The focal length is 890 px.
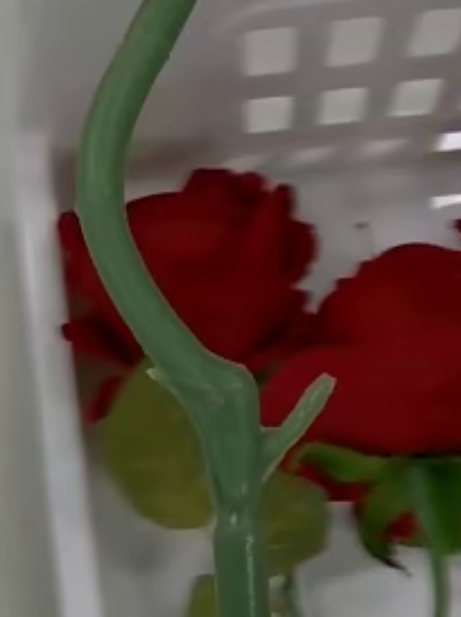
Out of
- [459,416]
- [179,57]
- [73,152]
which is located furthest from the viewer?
[73,152]

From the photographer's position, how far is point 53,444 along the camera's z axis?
28.9 centimetres

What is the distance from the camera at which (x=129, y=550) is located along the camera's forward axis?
1.041ft

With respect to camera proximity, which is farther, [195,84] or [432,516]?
[195,84]

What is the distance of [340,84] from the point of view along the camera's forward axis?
30.1 centimetres

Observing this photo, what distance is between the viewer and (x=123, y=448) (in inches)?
10.88

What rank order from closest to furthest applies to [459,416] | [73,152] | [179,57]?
1. [459,416]
2. [179,57]
3. [73,152]

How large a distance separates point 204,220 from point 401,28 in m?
0.080

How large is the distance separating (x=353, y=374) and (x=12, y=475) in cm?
14.8

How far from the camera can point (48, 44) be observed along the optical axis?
0.878 ft

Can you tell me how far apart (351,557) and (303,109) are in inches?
6.07

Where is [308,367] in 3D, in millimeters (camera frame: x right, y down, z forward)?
(22, 17, 250)

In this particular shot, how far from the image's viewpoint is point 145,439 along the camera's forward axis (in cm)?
27.4

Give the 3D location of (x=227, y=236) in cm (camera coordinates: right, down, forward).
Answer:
(-0.1, -2.0, 26.0)

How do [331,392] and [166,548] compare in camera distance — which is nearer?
[331,392]

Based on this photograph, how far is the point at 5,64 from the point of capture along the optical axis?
0.356 m

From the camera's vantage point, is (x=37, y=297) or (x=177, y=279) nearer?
(x=177, y=279)

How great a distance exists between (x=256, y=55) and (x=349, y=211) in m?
0.075

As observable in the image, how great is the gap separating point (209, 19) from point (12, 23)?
0.415 ft

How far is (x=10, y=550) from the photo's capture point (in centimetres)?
32.3

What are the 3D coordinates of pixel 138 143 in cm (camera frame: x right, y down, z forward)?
(-3.1, -5.5, 31.8)

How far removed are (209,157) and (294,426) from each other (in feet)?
0.401

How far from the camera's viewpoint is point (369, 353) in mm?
246
